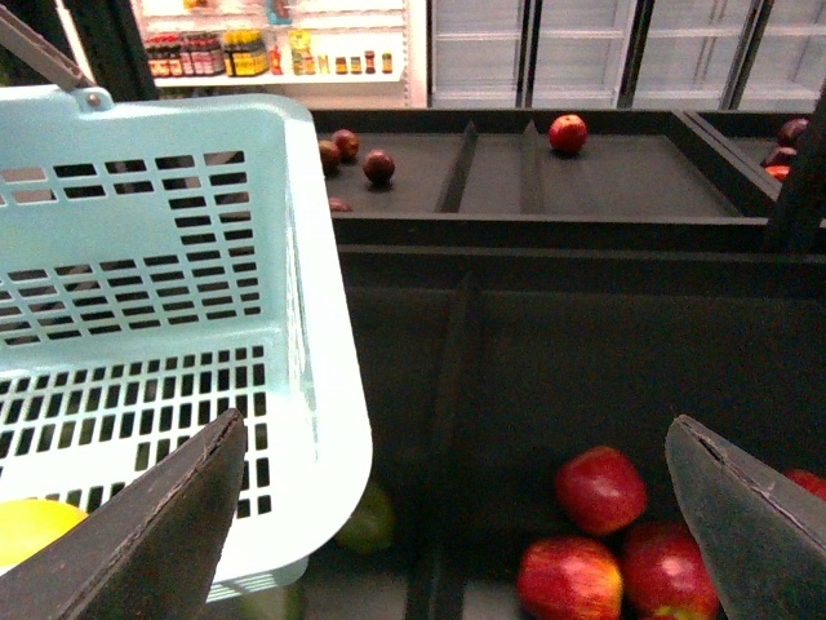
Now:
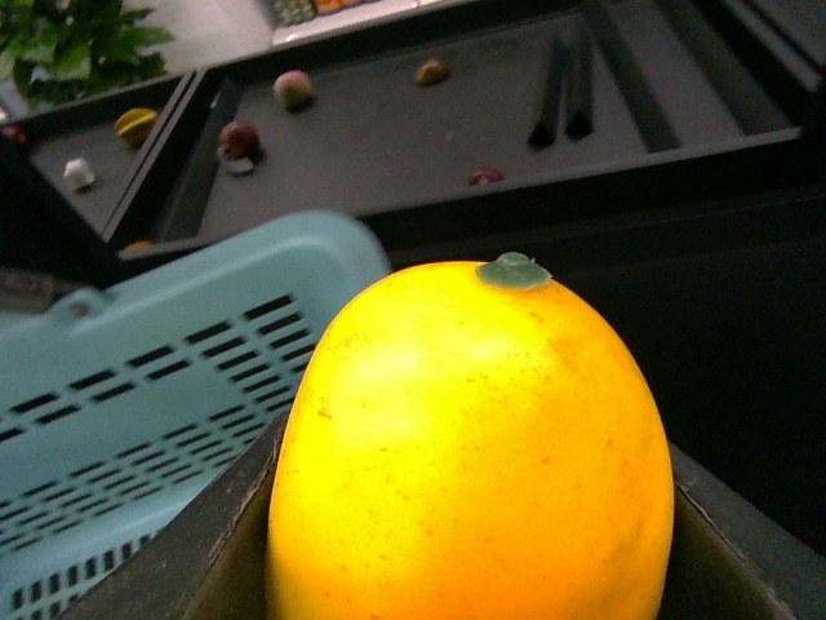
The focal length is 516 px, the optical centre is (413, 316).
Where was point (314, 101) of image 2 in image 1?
hidden
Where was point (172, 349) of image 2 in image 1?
[144, 166]
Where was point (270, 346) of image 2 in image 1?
[213, 199]
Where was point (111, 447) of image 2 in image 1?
[56, 258]
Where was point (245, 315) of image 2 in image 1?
[205, 157]
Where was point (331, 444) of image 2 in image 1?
moved
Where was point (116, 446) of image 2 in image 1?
[61, 258]
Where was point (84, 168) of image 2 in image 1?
hidden
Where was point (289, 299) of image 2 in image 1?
[242, 157]
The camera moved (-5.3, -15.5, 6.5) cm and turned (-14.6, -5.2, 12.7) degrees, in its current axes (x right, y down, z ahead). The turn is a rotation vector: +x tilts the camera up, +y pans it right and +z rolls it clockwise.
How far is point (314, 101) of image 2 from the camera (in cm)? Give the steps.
Match in image 1: hidden, so can't triangulate
Depth by eye ≈ 120.0 cm
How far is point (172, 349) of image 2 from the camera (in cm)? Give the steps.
Match in image 1: (144, 166)
Lens distortion: small
Corrected for the turn = (144, 166) rotated by (14.6, 5.2, -12.7) degrees = (136, 85)
Parallax in y = 85 − 349 = -264 px
Pixels from centre = 85 − 316 = -231 px
Depth = (focal length × move down − pixels from centre × move ahead) / parallax = (516 × (-15.5) − (-231) × 6.5) / (-264) = (-7998 − (-1501.5)) / (-264) = -6496.5 / (-264) = 24.6 cm
